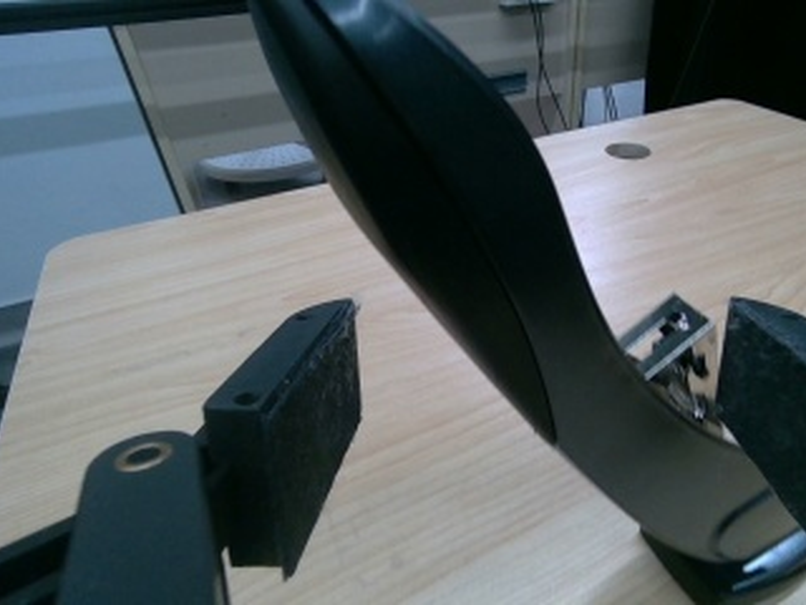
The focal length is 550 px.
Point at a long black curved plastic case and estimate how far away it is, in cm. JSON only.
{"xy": [419, 139], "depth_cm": 6.5}
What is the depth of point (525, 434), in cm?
28.5
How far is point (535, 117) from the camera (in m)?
1.695
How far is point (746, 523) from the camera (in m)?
0.166
